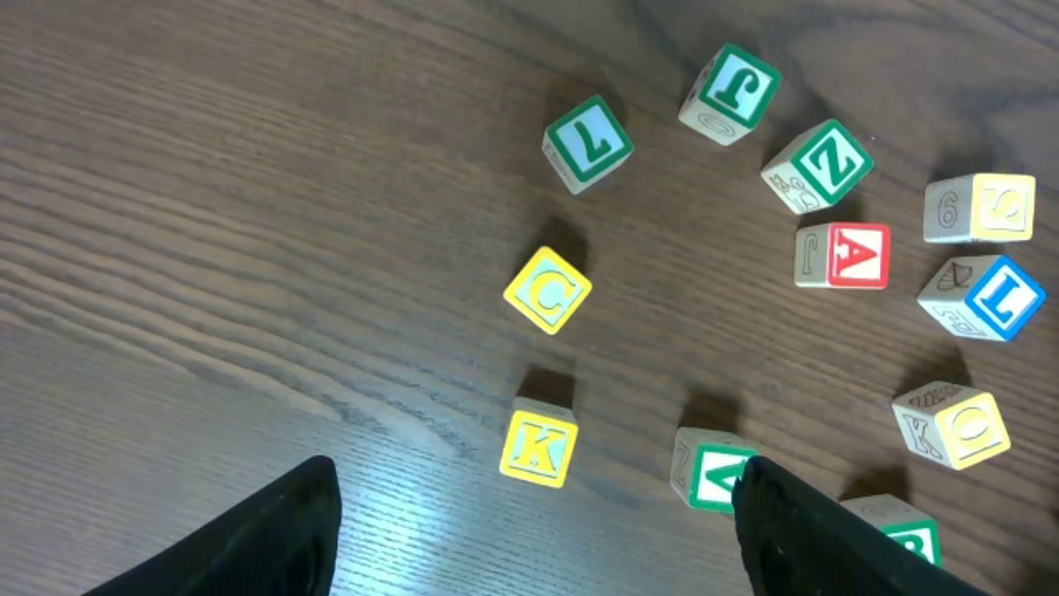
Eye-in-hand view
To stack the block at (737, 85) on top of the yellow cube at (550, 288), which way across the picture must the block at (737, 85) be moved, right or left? left
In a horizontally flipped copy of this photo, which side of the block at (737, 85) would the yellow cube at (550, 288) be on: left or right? right
